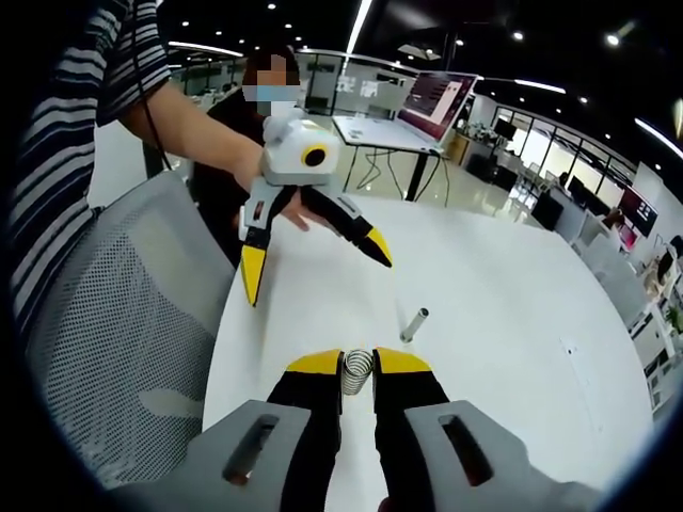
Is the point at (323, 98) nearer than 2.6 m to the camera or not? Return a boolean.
False

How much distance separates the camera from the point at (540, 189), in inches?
139.0 in

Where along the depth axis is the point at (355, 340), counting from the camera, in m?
0.253 m

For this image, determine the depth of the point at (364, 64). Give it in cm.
397.4 cm

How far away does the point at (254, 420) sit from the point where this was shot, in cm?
4.7 cm

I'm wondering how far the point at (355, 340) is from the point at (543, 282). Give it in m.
0.509 m

